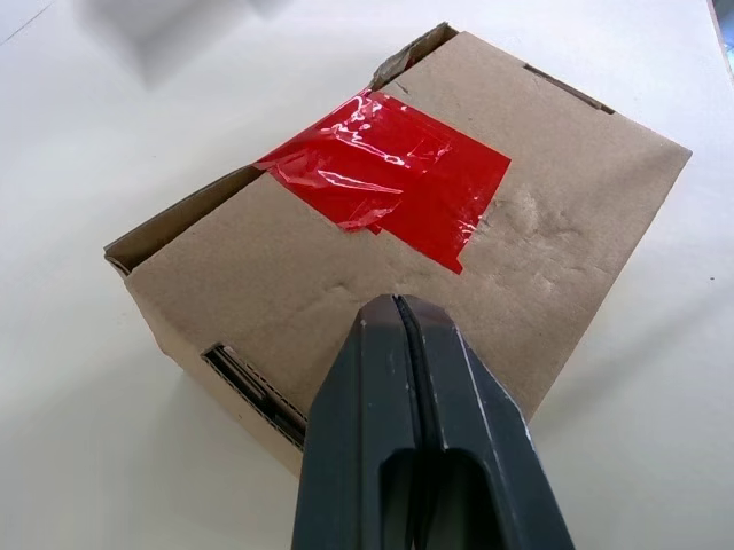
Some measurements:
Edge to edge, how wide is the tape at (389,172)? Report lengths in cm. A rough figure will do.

Something like 6 cm.

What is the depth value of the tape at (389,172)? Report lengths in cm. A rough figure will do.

The tape at (389,172) sits about 13 cm away.

